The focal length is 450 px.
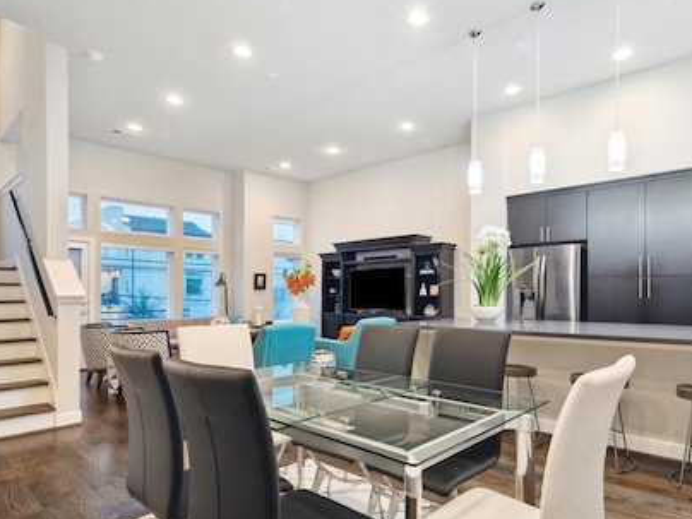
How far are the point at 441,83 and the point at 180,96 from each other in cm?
309

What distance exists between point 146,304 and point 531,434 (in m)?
7.31

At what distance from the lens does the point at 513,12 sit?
3.84 m

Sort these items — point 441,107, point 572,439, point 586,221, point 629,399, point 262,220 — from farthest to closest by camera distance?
point 262,220 > point 441,107 > point 586,221 > point 629,399 > point 572,439

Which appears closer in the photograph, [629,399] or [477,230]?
[629,399]

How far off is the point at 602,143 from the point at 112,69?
5.36 metres

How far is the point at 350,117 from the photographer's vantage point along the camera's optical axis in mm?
6249

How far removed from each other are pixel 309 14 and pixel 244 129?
2953 millimetres

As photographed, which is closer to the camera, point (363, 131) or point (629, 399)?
point (629, 399)

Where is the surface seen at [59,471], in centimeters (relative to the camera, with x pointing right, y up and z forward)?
(-191, -143, 310)

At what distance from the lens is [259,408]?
110 centimetres

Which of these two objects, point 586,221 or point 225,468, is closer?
point 225,468

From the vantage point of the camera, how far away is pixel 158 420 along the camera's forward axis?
1.56m

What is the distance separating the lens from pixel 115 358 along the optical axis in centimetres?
168

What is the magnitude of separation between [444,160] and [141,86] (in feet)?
14.3

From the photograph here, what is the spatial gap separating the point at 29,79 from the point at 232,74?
2213 millimetres

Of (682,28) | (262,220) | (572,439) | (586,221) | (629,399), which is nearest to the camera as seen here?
(572,439)

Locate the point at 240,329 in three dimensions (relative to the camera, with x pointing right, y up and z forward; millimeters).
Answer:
(-627, -433, 2780)

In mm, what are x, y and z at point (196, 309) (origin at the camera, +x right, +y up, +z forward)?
(-2660, -919, 8336)

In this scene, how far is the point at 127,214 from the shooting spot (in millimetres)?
7750

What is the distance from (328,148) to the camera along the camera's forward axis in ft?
24.8

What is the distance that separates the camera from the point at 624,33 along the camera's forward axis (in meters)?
4.09

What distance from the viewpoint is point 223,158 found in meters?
8.06
